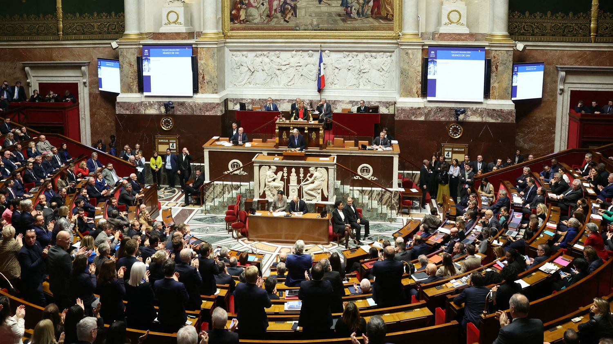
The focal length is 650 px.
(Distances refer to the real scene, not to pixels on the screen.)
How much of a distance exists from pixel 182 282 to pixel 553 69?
16645 mm

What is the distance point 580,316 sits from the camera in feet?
25.6

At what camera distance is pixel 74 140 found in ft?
67.6

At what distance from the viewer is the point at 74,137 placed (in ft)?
76.6

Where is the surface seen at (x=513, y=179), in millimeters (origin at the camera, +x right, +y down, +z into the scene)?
(5922, 222, 18688)

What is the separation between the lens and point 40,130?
74.3ft

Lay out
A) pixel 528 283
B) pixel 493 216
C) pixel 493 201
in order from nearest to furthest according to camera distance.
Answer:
pixel 528 283 < pixel 493 216 < pixel 493 201

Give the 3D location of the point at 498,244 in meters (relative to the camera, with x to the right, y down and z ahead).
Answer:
(3.47, 1.31, 11.80)

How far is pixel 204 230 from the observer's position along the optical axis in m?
17.0

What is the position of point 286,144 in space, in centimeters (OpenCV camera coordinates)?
(-59, -81, 1898)

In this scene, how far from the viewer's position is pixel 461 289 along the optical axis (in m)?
9.20

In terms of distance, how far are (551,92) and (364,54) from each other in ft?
20.3

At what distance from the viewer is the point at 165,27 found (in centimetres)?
2169

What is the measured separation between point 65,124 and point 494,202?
48.1ft

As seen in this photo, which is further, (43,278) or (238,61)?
(238,61)

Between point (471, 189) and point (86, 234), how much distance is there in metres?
10.4

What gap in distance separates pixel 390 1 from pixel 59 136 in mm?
11379

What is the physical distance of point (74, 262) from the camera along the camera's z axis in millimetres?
8016

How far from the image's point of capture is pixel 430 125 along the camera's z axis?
20.8 meters

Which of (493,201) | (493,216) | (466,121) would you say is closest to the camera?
(493,216)

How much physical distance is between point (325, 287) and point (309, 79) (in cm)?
1498

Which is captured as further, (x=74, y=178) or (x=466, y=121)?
(x=466, y=121)

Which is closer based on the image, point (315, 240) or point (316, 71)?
point (315, 240)
